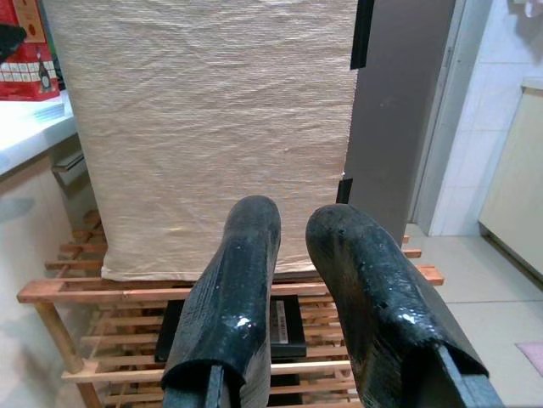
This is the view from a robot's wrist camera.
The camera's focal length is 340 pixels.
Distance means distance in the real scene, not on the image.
[request] I want to know how far the spot at pixel 343,110 is from the spot at pixel 98,354.
[reply] My estimate is 58.4 cm.
[request] I want to know how far the spot at pixel 144,53 is from the spot at pixel 364,81.
[reply] My estimate is 23.1 cm.
[request] I want to know how far the spot at pixel 432,35 is from the spot at pixel 284,323.
[reply] My estimate is 48.5 cm.
[request] Find the distance between the spot at pixel 98,354 and the camera.
[reply] About 60.8 cm from the camera.
[request] From the camera, how far is the spot at pixel 144,53?
[reply] It's roughly 34.4 cm from the lens.
